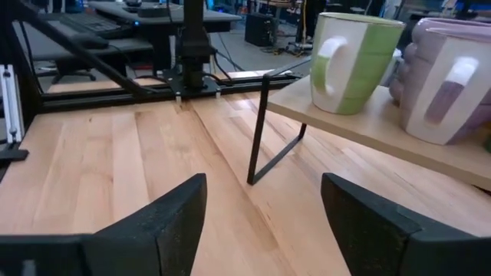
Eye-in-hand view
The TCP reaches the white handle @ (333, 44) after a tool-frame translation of 0.078 m to the right, 0.058 m up and 0.166 m forward.
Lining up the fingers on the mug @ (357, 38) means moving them 0.102 m to the right and 0.063 m up.
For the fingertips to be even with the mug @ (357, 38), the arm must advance 0.169 m.
